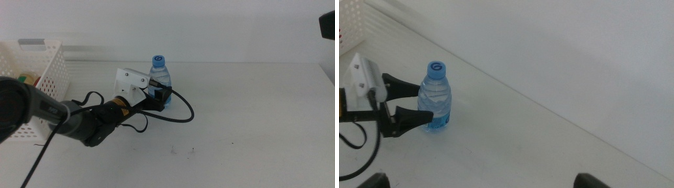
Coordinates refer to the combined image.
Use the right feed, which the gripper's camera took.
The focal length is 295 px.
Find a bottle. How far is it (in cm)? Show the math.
Location: (436, 97)
Edges: (418, 95), (451, 95)
Size in pixels = 451 - 418 = 33 px
Real size: about 6.1 cm
Distance from the camera = focal length * real size / size in pixels = 295 * 6.1 / 33 = 54.5 cm
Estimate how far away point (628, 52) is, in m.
0.505
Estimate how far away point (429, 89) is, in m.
0.524
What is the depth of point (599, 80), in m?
0.575
